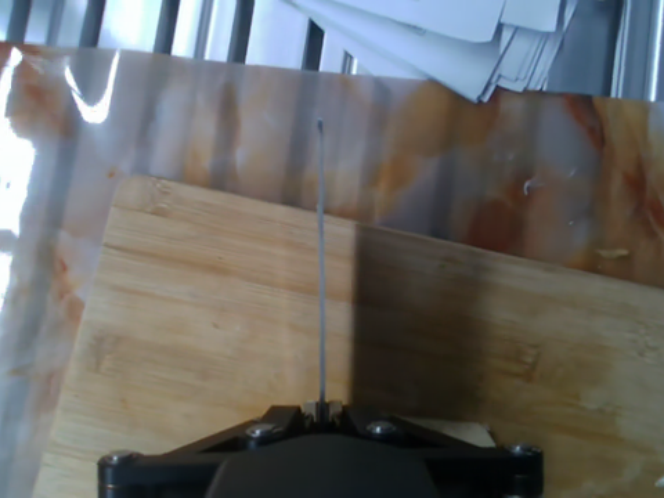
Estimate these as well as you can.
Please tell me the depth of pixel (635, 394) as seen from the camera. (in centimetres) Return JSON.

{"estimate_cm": 29.5}

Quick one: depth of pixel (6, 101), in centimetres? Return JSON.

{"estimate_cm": 32.9}

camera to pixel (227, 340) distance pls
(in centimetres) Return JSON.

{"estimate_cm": 29.9}

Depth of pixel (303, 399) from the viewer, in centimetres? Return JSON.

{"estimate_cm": 29.6}

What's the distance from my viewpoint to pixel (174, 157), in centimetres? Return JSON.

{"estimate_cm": 32.6}

